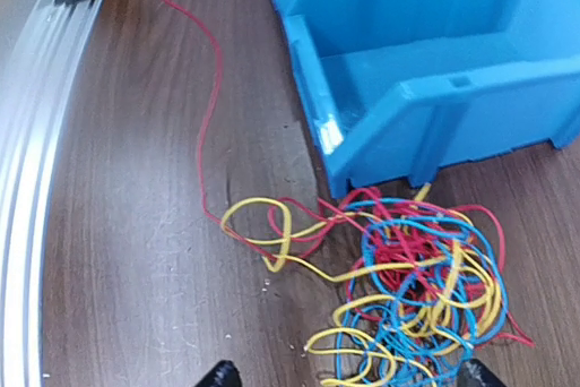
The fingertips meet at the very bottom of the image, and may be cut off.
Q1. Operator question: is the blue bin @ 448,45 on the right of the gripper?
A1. yes

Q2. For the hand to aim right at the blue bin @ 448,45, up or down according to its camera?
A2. up

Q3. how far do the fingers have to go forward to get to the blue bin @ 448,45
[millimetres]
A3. about 297 mm

